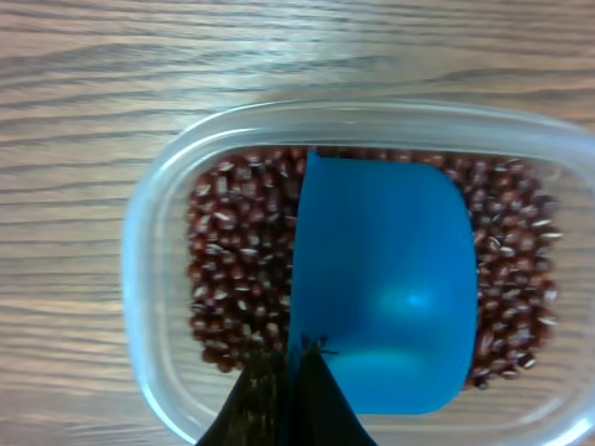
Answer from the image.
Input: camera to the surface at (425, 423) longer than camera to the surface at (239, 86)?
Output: Yes.
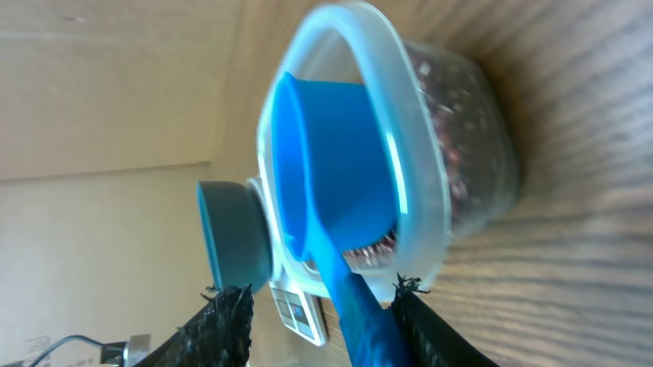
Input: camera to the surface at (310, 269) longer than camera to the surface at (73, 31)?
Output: No.
